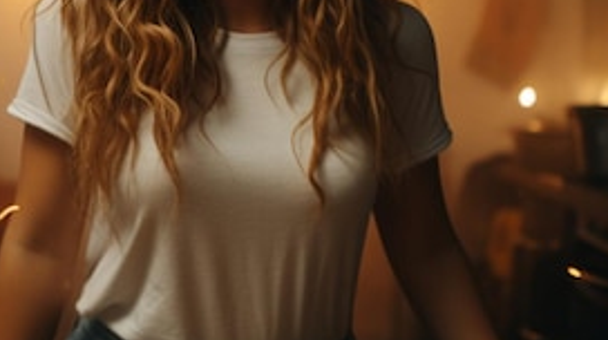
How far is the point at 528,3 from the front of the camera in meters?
1.44

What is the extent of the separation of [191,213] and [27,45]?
0.58 m

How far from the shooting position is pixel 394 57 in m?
1.11

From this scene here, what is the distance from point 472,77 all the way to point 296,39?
43 centimetres

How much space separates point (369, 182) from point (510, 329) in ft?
2.42

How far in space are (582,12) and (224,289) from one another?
0.74 metres

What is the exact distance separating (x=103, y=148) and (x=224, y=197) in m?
0.12

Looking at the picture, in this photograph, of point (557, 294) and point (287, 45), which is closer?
point (287, 45)

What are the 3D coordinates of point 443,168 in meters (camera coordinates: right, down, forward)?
(0.20, 0.00, 1.54)

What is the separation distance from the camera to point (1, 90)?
148cm

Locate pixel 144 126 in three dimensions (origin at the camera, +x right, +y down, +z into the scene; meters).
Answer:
(-0.15, -0.04, 1.01)

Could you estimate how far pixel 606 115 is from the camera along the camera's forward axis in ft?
5.40

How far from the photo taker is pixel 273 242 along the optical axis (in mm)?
1019

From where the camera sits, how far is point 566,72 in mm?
1532

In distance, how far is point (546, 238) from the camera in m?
1.73

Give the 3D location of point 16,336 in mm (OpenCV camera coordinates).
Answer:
(-282, 163, 1043)

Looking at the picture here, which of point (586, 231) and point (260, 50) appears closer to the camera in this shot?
point (260, 50)

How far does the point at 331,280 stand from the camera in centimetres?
107

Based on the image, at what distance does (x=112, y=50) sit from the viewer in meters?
1.01

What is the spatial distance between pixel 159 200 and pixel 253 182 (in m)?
0.09
